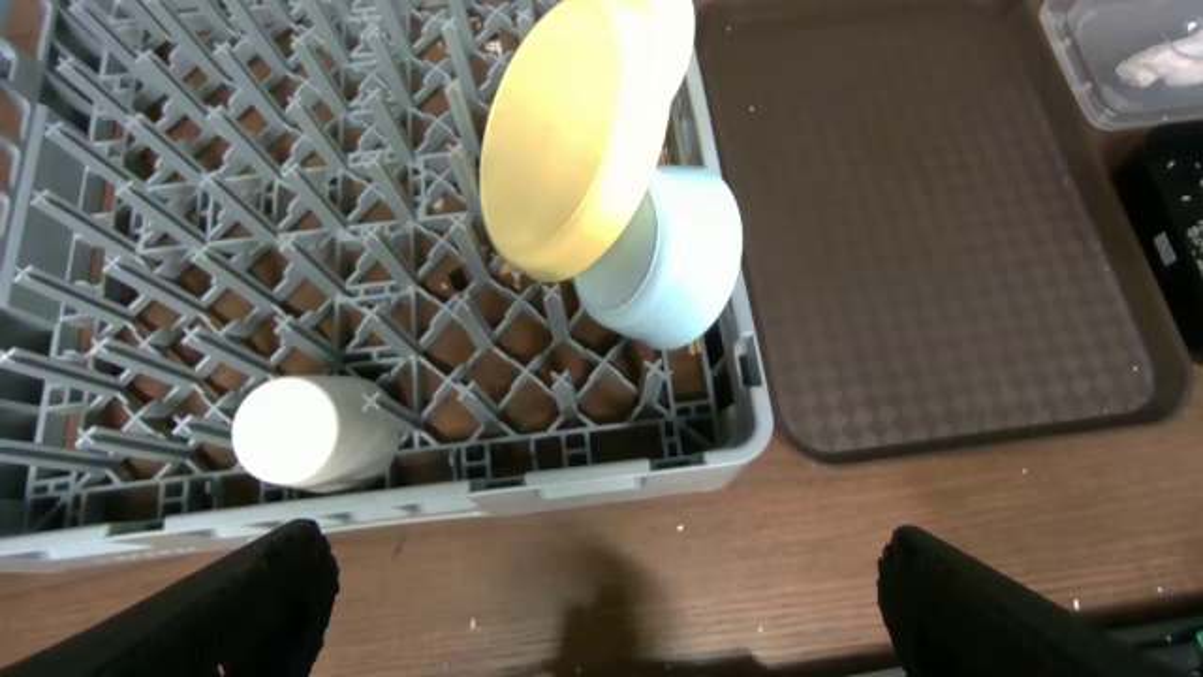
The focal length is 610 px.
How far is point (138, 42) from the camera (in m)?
0.512
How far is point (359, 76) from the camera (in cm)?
50.5
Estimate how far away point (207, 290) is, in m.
0.451
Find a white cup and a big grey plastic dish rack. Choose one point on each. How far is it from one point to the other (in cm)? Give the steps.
White cup: at (653, 290), depth ≈ 33.8 cm
Big grey plastic dish rack: at (190, 172), depth ≈ 46.2 cm
Offset in the image plane ≈ 35.8 cm
Depth offset = 46.2 − 33.8 = 12.4 cm
Straight-line distance = √(offset in the image plane² + depth offset²) = √(35.8² + 12.4²) = 37.9 cm
